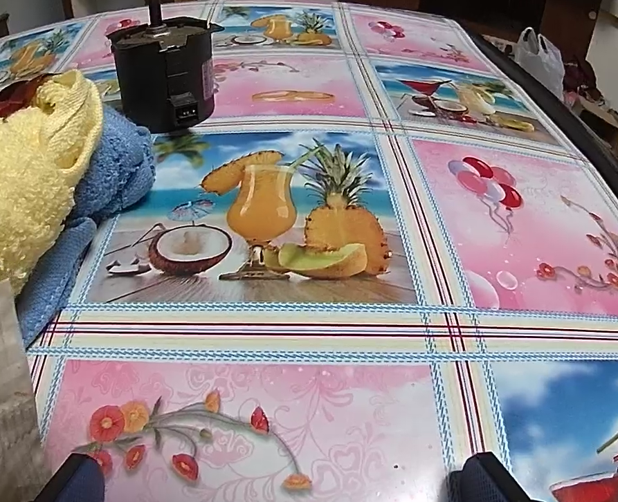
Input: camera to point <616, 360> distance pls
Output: About 0.136 metres.
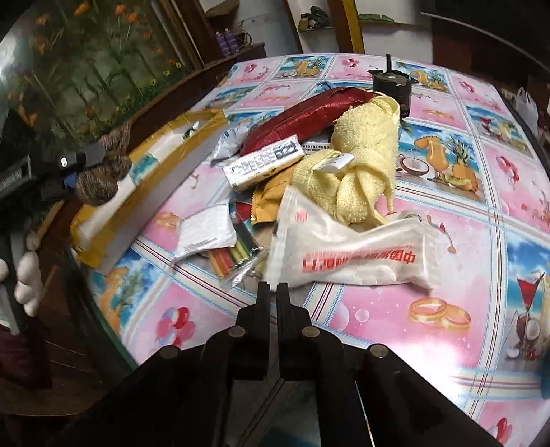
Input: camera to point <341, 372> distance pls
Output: About 0.055 metres.
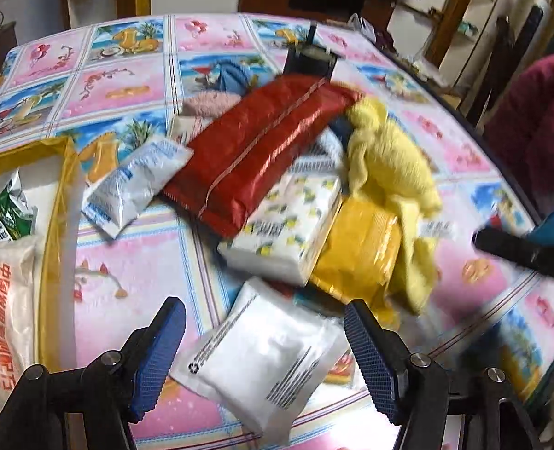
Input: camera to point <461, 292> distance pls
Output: About 0.201 metres.
